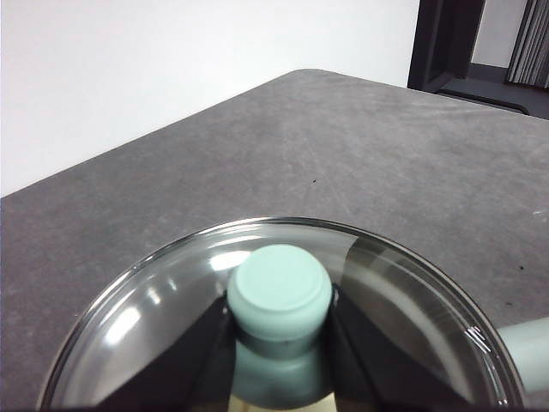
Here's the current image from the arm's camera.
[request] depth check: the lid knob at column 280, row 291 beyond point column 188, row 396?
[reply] Yes
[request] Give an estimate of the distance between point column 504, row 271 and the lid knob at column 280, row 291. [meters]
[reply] About 0.349 meters, straight-line.
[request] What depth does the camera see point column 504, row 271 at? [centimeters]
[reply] Roughly 37.3 centimeters.
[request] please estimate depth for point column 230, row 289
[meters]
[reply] Maybe 0.104 meters.
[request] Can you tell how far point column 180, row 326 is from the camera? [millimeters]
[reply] 165 millimeters, roughly.
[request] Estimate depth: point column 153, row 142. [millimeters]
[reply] About 597 millimeters from the camera.
